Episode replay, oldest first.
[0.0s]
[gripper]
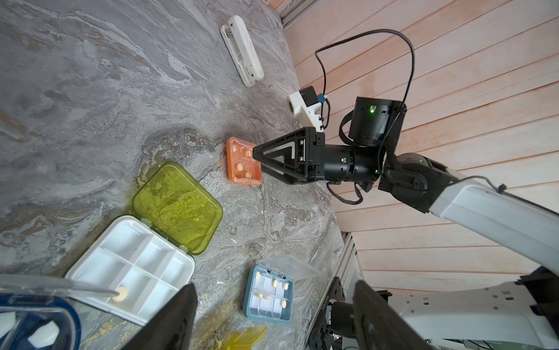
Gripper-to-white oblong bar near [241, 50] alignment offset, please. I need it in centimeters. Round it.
6 centimetres to the left, then 12 centimetres up
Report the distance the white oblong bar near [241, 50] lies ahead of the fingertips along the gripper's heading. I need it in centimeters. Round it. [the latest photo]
35 centimetres
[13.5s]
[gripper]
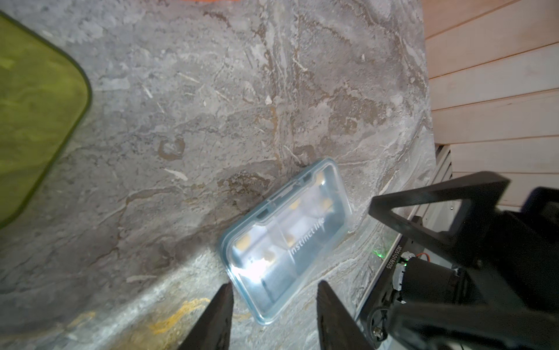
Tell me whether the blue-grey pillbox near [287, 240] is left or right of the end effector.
Right
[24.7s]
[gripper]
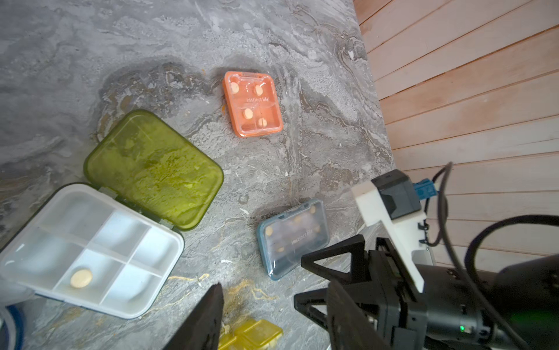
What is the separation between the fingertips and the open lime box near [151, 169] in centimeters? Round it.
15 centimetres
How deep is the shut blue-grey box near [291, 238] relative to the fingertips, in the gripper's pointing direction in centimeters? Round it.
13 centimetres
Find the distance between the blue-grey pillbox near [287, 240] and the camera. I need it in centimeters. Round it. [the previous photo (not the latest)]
16 centimetres
